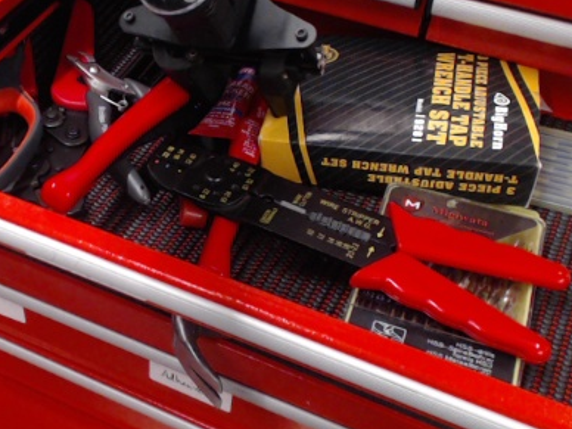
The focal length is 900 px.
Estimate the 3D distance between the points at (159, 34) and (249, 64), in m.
0.046
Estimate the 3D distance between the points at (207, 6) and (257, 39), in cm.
4.3
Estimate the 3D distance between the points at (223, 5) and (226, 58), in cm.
4.8
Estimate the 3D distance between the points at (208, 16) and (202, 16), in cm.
0.3
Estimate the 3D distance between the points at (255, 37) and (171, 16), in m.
0.050
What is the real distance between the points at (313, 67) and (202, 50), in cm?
5.3
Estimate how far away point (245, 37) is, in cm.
41.7
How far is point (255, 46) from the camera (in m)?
0.414
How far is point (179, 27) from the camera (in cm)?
41.2
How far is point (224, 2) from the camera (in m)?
0.398
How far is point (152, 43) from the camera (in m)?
0.458
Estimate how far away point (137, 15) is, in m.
0.445
